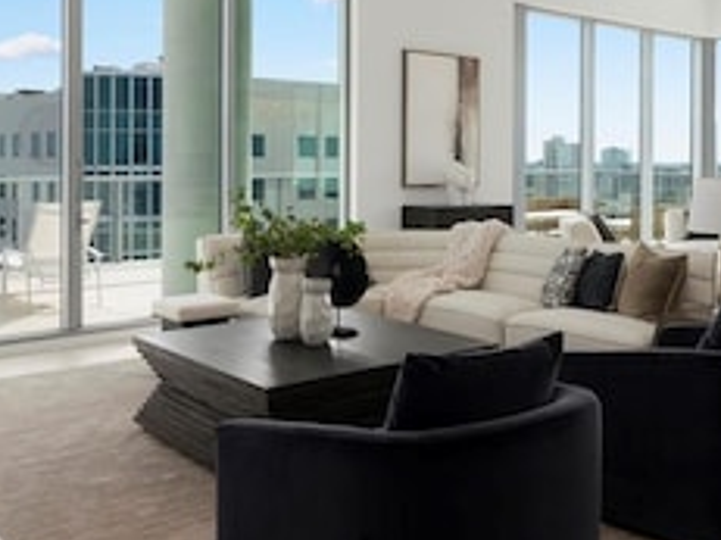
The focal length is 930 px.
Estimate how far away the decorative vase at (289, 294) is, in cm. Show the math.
Opposite edges: (289, 258), (282, 342)
Actual size ≈ 37.0 cm
Apparent size = √((289 - 282)² + (342 - 258)²) = 84 px
Distance from the camera = focal length · actual size / apparent size = 930 · 37.0 / 84 = 409.6 cm
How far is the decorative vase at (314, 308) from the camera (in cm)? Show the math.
Opposite edges: (316, 277), (316, 346)
Actual size ≈ 29.2 cm
Apparent size = 346 - 277 = 69 px
Distance from the camera = focal length · actual size / apparent size = 930 · 29.2 / 69 = 393.6 cm
